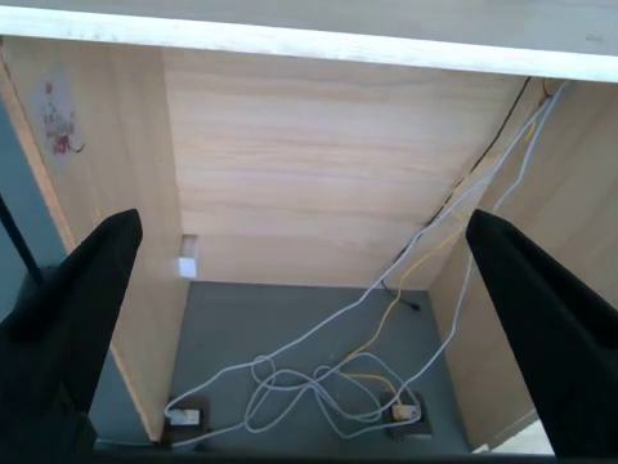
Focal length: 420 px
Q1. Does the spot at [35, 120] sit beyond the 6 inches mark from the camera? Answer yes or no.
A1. Yes

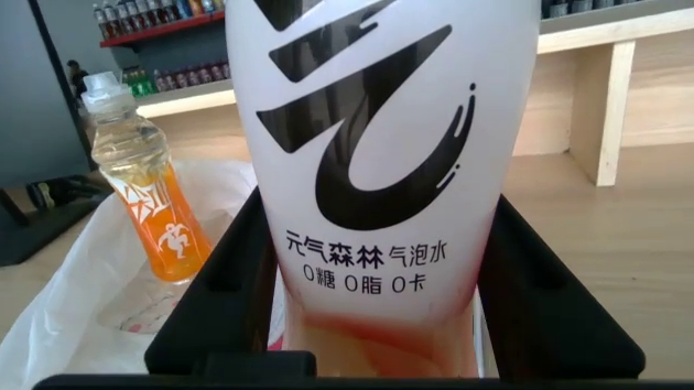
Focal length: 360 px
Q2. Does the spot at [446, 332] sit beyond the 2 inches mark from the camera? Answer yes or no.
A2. Yes

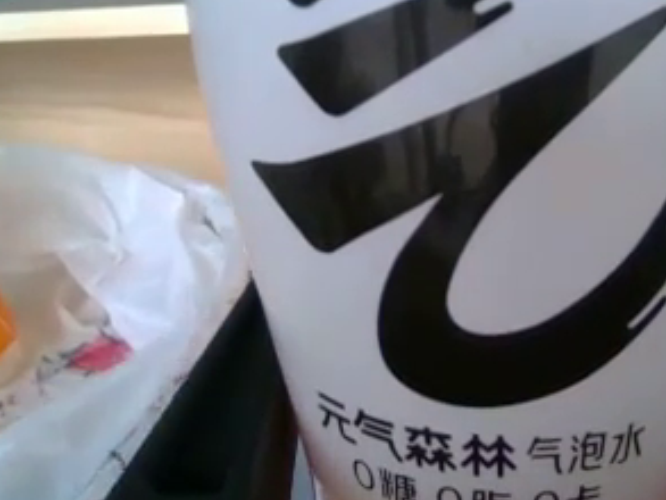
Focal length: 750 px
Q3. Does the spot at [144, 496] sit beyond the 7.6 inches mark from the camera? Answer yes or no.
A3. No

